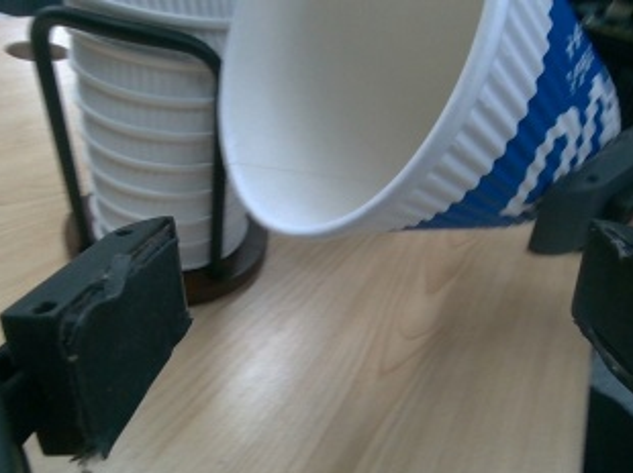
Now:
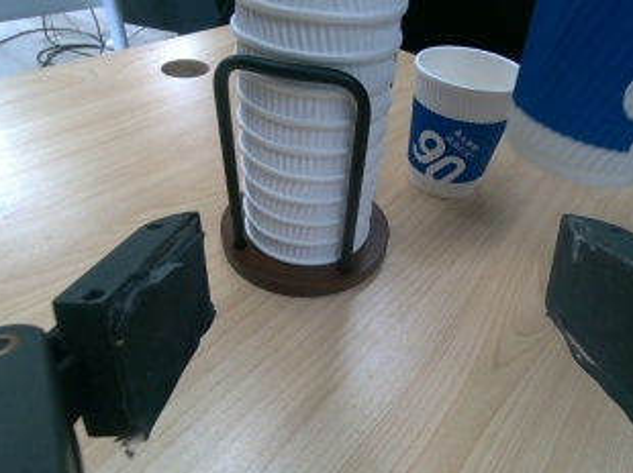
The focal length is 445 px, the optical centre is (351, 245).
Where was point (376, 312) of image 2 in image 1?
[252, 322]
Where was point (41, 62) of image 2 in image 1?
out of view
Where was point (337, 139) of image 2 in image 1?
[194, 121]
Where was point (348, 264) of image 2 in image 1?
[218, 268]
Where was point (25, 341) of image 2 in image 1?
on the gripper
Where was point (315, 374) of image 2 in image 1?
[174, 397]
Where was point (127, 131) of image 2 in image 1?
out of view
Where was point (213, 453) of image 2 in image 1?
out of view
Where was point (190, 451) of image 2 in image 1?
out of view
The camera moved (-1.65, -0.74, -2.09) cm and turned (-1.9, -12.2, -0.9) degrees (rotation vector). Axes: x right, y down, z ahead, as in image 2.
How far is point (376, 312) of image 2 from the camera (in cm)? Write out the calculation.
In image 1: (252, 322)
Lens distortion: small
Without the rotation = (252, 322) rotated by (1.9, 12.2, 0.9) degrees = (348, 304)
Parallax in x = 348 − 376 = -28 px
Pixels from centre = 348 − 351 = -3 px
Depth = (focal length × move right − pixels from centre × move ahead) ÷ parallax = (445 × (-1.65) − (-3) × (-2.09)) ÷ (-28) = (-734.25 − 6.27) ÷ (-28) = -740.52 ÷ (-28) = 26.4 cm
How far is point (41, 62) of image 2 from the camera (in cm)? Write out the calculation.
In image 1: out of view, so can't triangulate
Estimated depth ≈ 180.2 cm
